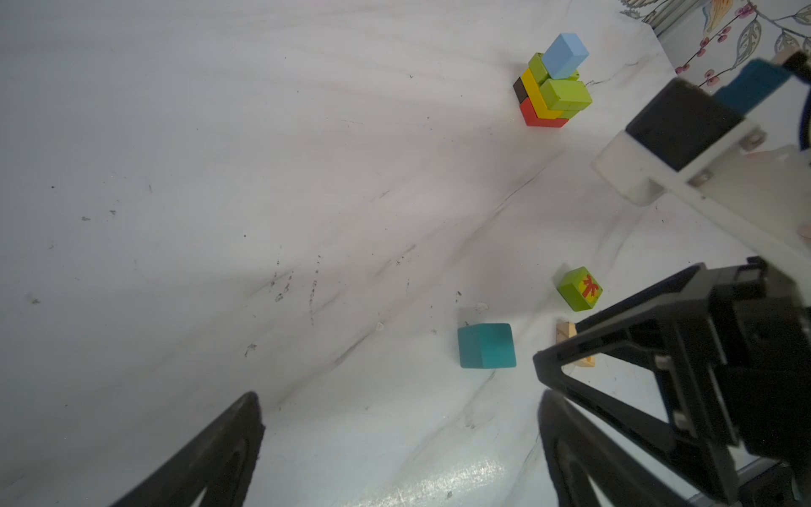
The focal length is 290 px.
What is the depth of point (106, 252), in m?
0.177
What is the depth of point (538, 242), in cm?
30.0
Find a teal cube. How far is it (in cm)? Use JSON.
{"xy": [485, 346], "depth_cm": 20.8}
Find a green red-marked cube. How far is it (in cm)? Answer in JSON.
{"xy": [579, 289], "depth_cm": 27.1}
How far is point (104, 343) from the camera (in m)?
0.163
